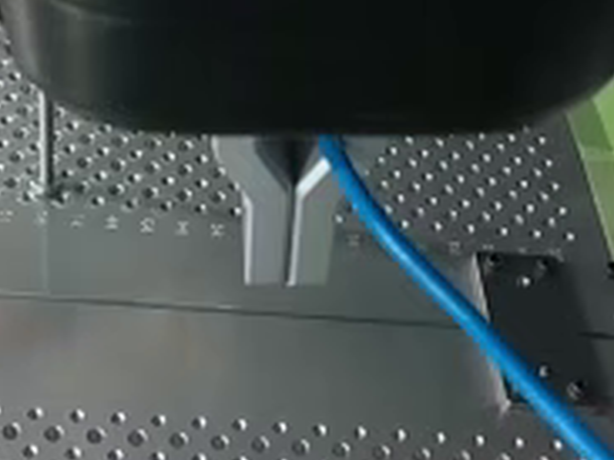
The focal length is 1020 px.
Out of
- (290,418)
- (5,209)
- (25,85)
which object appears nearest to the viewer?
(290,418)

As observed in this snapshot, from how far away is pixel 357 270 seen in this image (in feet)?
1.897

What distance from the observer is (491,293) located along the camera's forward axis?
579 millimetres

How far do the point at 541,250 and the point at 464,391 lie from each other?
117 mm

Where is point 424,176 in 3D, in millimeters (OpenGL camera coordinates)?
(72, 33, -637)

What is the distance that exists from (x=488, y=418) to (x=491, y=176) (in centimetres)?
17.4

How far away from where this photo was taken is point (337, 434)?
0.507 meters

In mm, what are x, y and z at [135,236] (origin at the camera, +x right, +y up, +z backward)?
(-96, -4, -564)

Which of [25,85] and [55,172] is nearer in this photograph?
[55,172]

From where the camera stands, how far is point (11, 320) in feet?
1.688

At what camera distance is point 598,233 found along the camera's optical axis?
63.1cm

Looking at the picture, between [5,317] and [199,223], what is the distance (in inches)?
4.91

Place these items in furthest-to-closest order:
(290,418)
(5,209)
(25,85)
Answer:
1. (25,85)
2. (5,209)
3. (290,418)

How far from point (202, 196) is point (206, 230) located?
0.025 meters

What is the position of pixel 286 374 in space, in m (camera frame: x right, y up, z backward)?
(-0.010, -0.074, -0.526)

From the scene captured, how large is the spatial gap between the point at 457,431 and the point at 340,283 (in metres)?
0.102

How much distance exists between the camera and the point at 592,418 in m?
0.545

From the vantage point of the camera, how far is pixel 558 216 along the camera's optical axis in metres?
0.634

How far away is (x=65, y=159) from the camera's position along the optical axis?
23.29 inches

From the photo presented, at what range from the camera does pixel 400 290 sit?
0.575m

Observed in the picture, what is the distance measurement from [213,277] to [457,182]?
17.3 cm

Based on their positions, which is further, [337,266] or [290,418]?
[337,266]

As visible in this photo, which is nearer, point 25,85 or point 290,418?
point 290,418
